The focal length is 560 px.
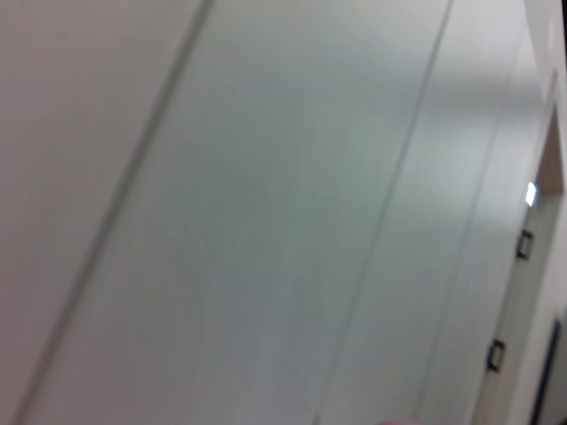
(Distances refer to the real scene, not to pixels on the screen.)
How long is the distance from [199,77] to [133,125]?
47 mm

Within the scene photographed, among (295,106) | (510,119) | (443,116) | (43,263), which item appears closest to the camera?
(43,263)

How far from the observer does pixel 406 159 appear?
20.28 inches

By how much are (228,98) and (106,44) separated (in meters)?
0.079

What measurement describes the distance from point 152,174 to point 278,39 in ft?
0.383

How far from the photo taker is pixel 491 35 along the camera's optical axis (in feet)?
2.137

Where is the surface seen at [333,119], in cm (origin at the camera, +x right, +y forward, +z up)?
(3.5, 39.0, 6.5)

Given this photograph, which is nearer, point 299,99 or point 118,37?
point 118,37

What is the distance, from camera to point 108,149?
0.238 m

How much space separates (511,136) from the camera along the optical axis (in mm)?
826

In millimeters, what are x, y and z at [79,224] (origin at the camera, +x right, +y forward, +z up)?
(-85, 233, -5)

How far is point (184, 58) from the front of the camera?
26.6cm

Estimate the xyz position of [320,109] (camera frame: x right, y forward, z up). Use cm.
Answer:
(2.5, 37.3, 6.9)

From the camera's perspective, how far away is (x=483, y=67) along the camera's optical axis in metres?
0.652

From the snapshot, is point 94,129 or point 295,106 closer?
point 94,129

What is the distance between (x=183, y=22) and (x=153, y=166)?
6.9cm

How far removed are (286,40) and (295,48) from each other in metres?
0.010

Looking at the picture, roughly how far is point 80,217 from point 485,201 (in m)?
0.656

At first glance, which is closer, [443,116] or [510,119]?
[443,116]

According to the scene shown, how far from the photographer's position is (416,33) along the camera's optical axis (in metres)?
0.479

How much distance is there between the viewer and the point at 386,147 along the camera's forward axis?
473 millimetres

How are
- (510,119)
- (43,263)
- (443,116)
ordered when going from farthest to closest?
1. (510,119)
2. (443,116)
3. (43,263)

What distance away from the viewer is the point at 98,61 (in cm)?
22.8
